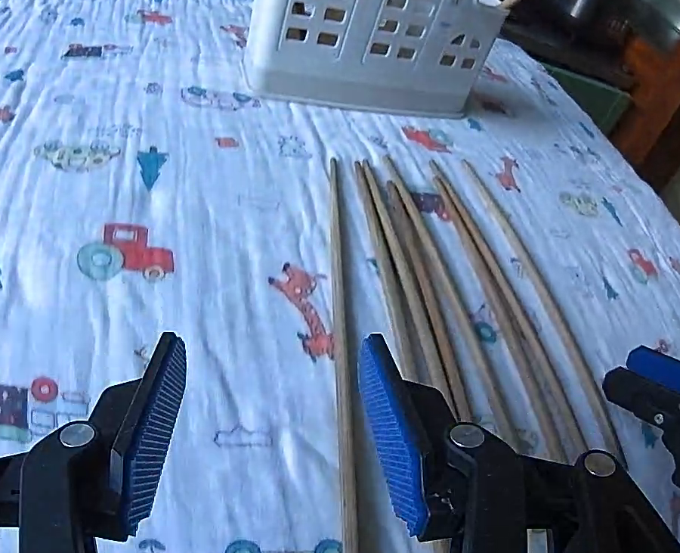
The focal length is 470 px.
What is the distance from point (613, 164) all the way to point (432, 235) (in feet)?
1.080

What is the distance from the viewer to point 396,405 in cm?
9.4

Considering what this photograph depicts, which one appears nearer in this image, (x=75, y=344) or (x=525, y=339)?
(x=75, y=344)

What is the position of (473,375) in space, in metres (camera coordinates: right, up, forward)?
(0.066, -0.049, 0.220)

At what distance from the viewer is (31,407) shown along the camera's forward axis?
146 mm

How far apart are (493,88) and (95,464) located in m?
0.500

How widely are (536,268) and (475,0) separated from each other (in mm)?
193

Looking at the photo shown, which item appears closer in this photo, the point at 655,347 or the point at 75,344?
the point at 75,344

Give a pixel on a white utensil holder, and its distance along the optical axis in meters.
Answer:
[373, 35], 0.292 meters

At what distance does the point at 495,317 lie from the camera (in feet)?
0.814

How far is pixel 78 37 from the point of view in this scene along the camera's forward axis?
306mm

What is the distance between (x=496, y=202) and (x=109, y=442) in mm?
295

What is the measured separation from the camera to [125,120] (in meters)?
0.259

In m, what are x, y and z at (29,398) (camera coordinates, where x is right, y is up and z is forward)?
(-0.117, -0.051, 0.147)

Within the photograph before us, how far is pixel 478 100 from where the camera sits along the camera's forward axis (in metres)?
0.425

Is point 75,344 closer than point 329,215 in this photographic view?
Yes

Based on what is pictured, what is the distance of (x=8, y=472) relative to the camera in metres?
0.065

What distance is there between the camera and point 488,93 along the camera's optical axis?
445mm

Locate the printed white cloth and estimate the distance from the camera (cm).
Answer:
(3, 209), 19.0 cm
